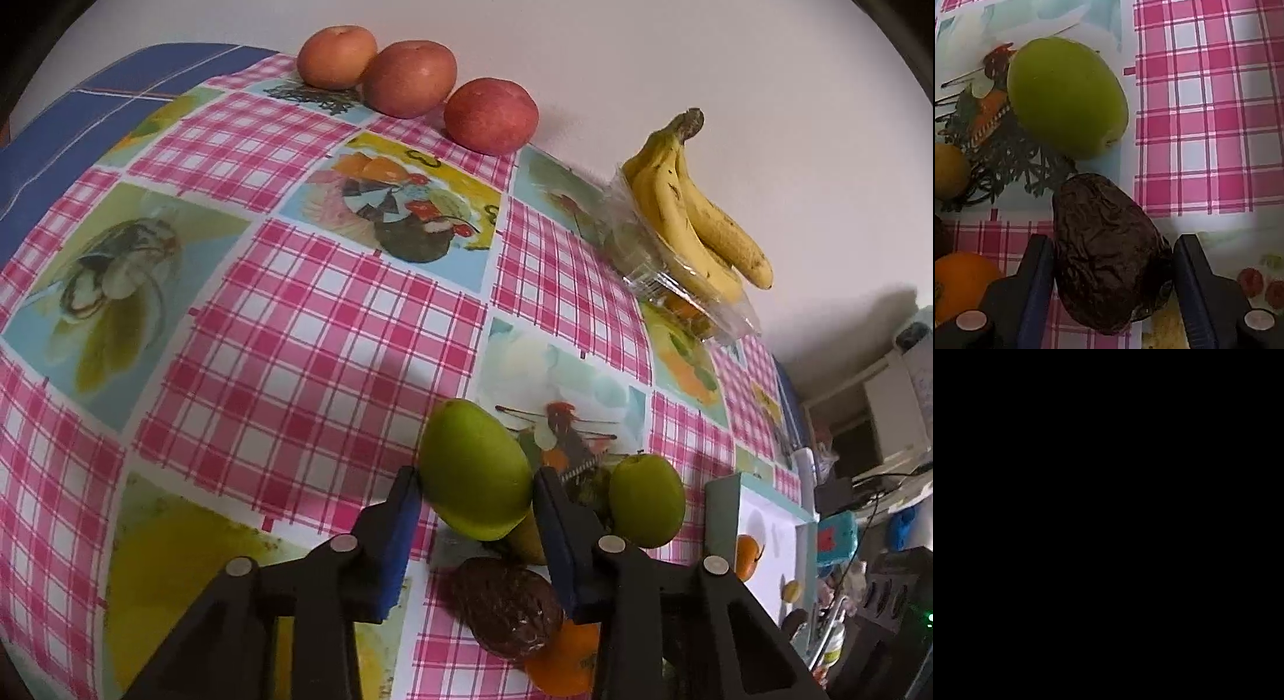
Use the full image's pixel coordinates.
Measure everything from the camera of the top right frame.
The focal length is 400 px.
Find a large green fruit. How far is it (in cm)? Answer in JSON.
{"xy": [1067, 97], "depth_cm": 13.1}
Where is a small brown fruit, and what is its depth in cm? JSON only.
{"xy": [941, 170], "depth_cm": 15.7}
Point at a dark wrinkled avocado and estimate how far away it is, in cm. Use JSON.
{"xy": [1108, 253], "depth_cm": 10.5}
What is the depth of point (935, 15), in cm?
22.5
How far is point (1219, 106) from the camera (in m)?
0.146
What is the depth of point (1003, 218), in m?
0.160
